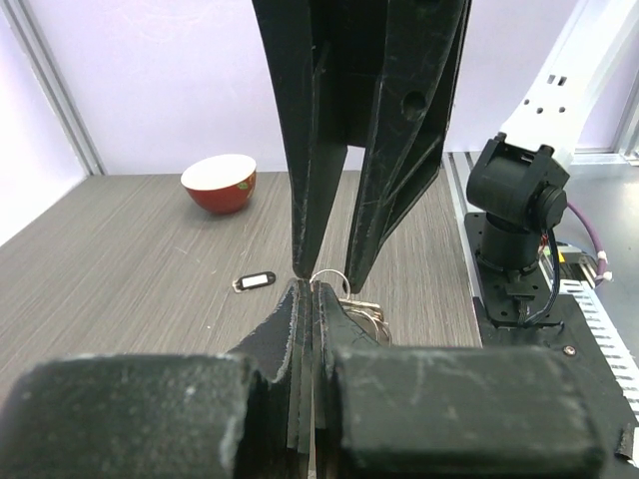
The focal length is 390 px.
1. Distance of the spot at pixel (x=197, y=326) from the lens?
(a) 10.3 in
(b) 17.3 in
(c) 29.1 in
b
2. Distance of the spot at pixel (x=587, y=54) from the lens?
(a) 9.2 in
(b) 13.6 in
b
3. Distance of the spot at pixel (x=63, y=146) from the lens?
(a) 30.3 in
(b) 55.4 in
a
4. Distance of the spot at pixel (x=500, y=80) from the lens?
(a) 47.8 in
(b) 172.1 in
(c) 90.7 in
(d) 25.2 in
d
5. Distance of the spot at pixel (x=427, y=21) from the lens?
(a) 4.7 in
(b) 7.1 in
a
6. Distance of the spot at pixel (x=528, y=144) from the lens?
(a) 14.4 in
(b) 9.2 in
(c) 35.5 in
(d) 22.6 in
a
